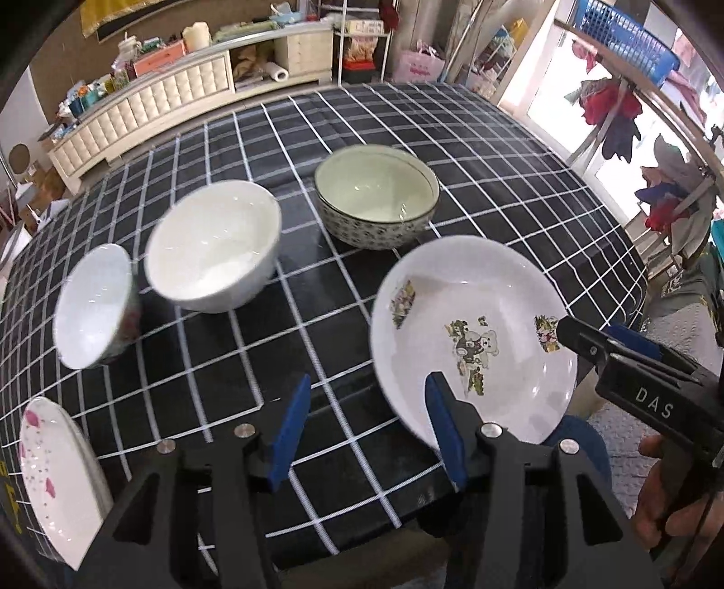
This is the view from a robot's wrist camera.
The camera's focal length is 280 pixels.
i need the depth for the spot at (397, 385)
173 mm

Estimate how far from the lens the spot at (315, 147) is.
313 mm

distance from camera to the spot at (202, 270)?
211 mm

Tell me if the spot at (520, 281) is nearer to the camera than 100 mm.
no

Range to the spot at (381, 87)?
425 mm

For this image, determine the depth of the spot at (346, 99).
385 mm

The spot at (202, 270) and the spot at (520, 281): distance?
283 mm

